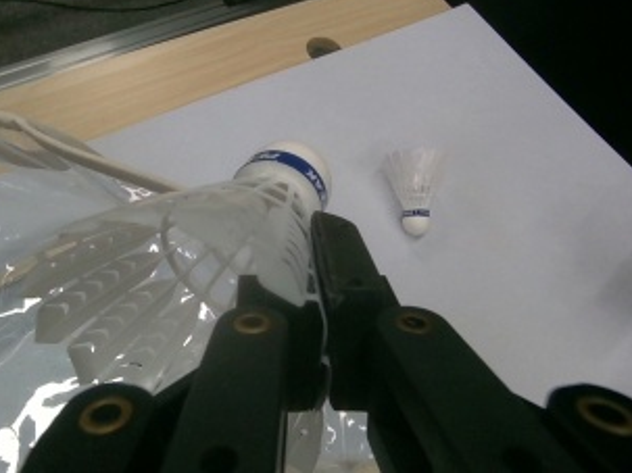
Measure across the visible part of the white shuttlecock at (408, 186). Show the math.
Physical size ~ 7.0 cm
Edges: (402, 221), (415, 149)
Apparent size = sqrt((415 - 402)**2 + (221 - 149)**2) = 73 px
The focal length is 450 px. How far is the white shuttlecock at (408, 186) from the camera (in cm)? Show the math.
Distance from the camera = focal length * physical size / apparent size = 450 * 7.0 / 73 = 43.2 cm
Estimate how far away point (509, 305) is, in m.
0.442
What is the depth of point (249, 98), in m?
0.473
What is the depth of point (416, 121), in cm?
51.6
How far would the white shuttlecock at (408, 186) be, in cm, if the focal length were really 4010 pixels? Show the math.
Distance from the camera = focal length * physical size / apparent size = 4010 * 7.0 / 73 = 384.5 cm
